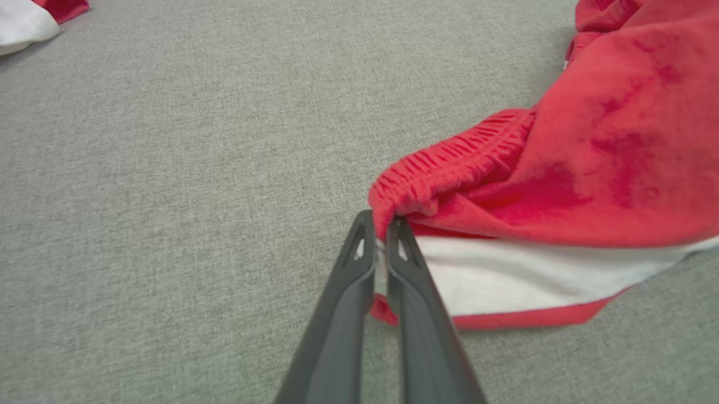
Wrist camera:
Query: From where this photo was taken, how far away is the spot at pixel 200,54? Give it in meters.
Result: 0.198 meters
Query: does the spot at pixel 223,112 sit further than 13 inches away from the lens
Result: no
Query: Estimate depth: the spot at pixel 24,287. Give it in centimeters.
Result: 12.1 centimeters
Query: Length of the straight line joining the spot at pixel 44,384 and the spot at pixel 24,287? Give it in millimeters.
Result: 40 millimeters
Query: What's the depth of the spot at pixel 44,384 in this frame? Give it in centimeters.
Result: 10.5 centimeters
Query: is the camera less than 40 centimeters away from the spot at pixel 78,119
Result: yes
